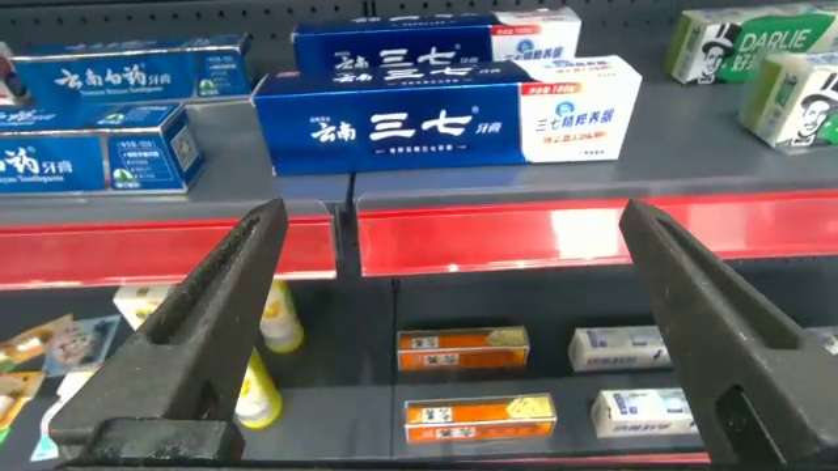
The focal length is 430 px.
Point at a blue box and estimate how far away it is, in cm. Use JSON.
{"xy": [118, 149], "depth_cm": 25.2}
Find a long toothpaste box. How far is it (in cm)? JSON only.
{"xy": [466, 38], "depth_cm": 34.2}
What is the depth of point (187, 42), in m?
0.359
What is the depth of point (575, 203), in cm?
26.1
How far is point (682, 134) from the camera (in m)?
0.313
